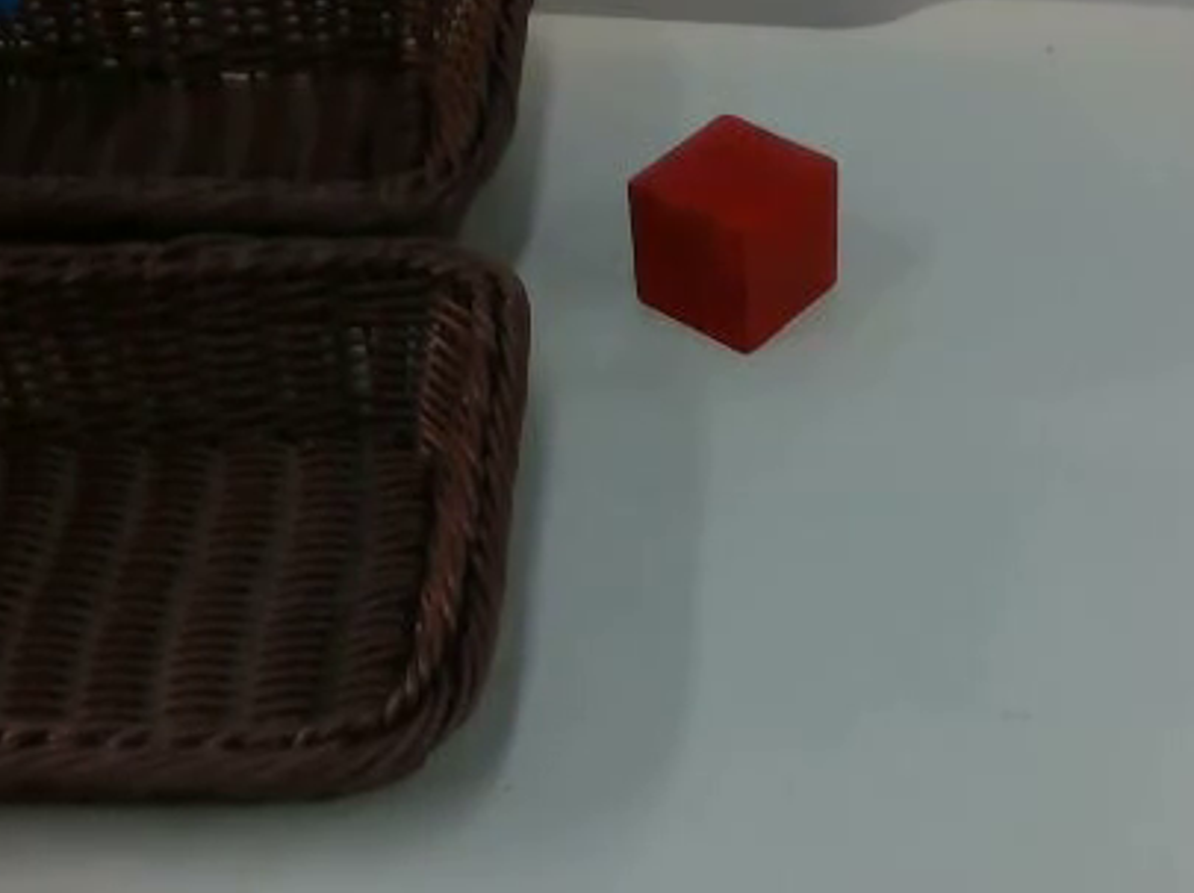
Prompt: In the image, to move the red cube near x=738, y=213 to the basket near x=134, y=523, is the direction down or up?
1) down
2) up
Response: 1) down

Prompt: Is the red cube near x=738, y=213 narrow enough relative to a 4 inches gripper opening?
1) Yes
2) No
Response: 1) Yes

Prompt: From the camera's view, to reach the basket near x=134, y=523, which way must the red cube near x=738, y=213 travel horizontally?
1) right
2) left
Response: 2) left

